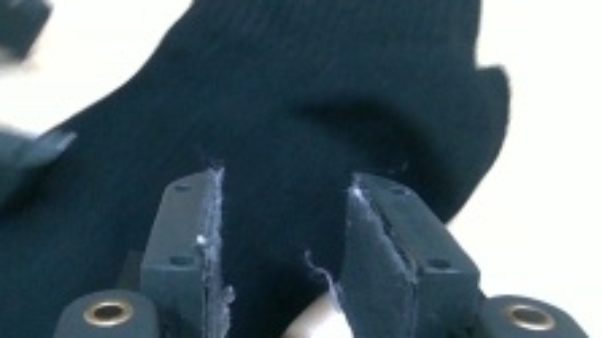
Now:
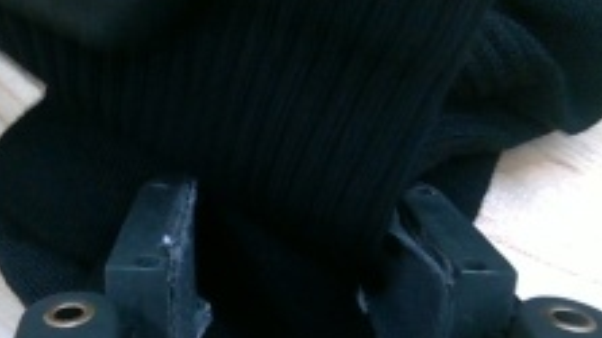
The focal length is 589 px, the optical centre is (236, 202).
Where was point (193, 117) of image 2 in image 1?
moved
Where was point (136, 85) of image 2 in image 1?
moved
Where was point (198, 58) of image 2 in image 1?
moved
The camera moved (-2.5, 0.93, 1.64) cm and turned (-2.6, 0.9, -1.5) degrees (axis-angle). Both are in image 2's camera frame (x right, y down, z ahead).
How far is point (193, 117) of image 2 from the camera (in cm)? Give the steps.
Match in image 1: it moved, so can't triangulate
Depth by eye ≈ 8.3 cm
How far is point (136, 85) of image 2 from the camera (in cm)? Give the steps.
Match in image 1: it moved, so can't triangulate
Depth by eye ≈ 8.5 cm
